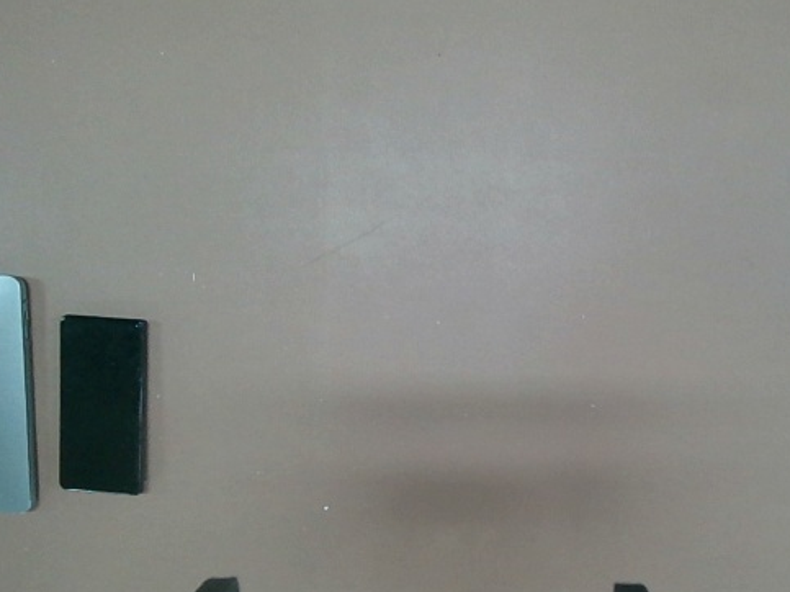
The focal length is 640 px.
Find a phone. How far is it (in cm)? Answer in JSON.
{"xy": [102, 349], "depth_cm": 54.9}
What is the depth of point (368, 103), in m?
0.530
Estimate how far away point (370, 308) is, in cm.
55.3
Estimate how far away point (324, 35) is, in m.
0.522
